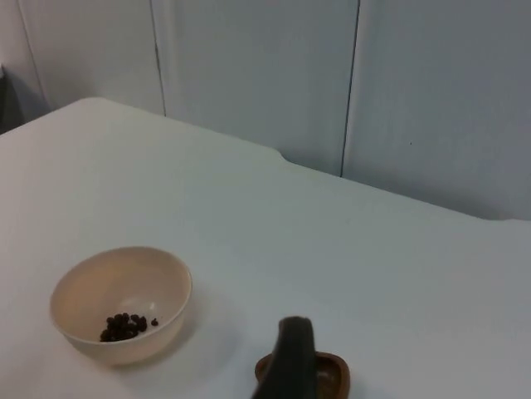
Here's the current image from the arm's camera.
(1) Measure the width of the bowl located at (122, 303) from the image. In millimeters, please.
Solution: 142
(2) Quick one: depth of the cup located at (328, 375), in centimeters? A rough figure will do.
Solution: 51
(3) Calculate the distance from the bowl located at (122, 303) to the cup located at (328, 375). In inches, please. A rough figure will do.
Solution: 10
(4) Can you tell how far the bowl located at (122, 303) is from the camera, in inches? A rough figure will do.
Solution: 24
